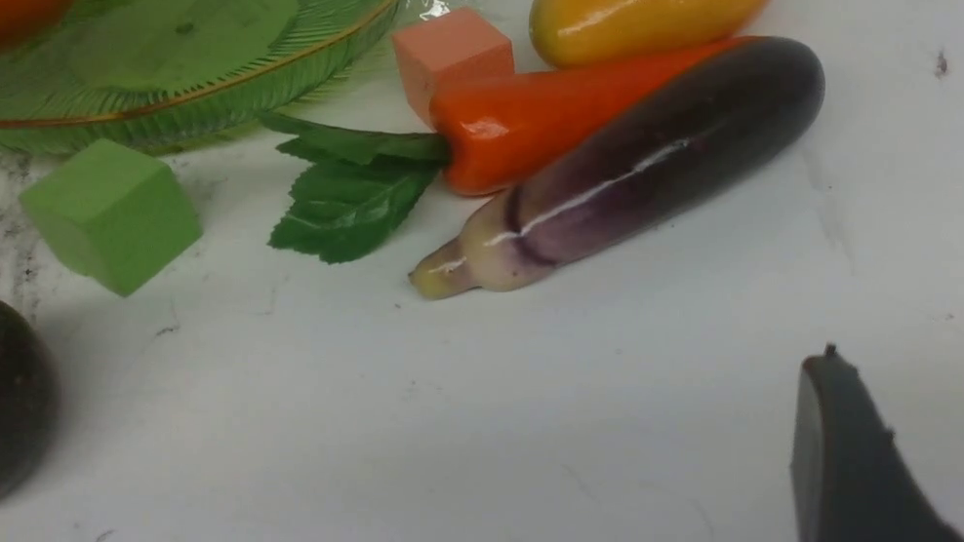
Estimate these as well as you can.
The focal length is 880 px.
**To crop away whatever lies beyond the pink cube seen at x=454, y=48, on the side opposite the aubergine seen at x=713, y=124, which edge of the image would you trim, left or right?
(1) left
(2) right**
1

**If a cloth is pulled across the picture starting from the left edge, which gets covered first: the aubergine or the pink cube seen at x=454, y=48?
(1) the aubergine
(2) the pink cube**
2

